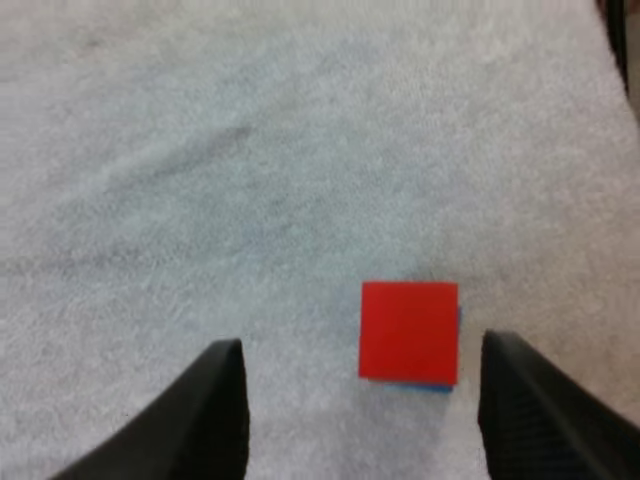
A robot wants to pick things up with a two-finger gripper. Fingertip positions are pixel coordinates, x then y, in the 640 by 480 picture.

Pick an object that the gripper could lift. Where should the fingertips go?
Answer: [[341, 335], [481, 338]]

